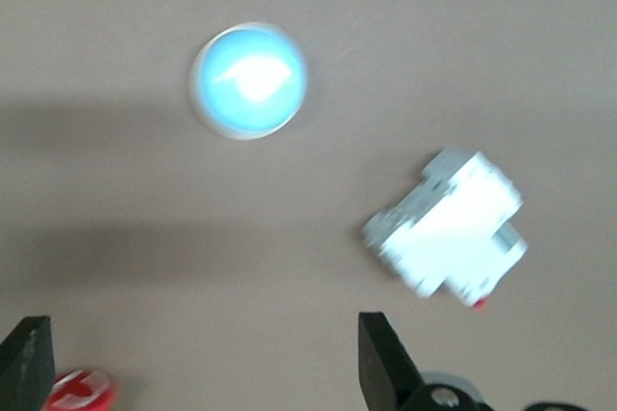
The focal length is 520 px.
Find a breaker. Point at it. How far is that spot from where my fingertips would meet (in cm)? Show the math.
Where the fingertips would meet: at (205, 323), depth ≈ 16.4 cm
Breaker: at (449, 239), depth ≈ 29.0 cm
Ahead = object depth − fingertip depth = 29.0 − 16.4 = 12.6 cm
Right of the fingertips ≈ 12.8 cm
Down from the fingertips ≈ 0.0 cm
Distance = √(ahead² + right² + down²) = √(12.6² + 12.8² + 0.0²) = 18.0 cm
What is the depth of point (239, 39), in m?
0.273
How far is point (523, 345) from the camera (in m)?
0.339
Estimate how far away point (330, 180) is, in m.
0.315
